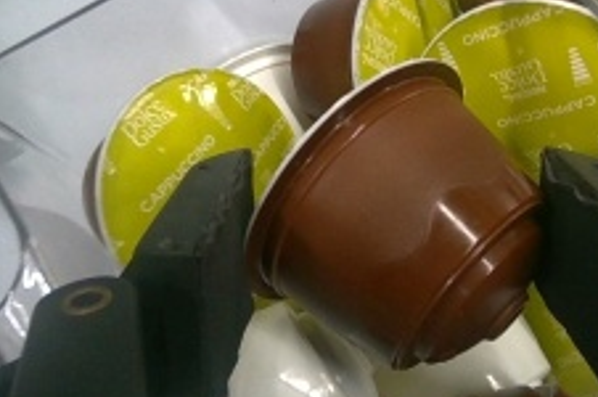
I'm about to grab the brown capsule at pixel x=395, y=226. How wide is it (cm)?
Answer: 4.1 cm
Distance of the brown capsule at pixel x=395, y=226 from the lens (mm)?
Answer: 81 mm
